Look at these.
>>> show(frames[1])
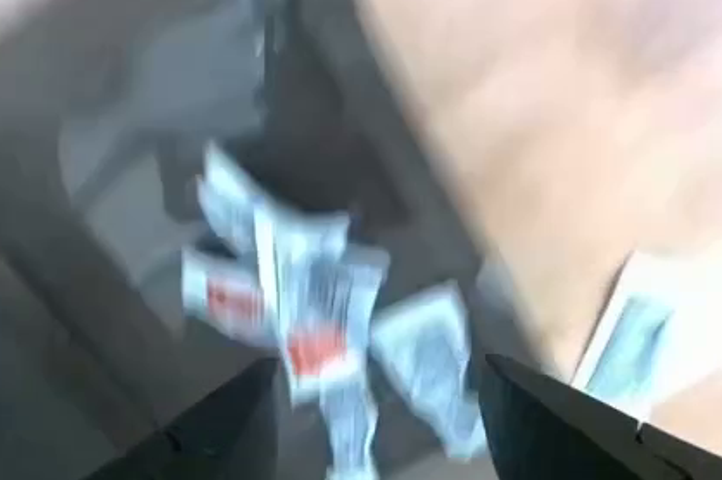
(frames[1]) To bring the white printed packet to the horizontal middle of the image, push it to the right.
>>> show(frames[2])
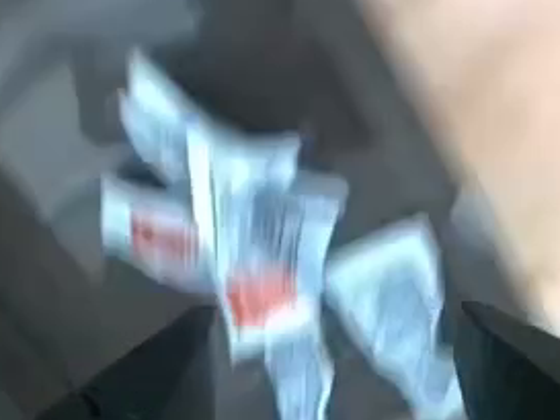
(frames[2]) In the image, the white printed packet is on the left.
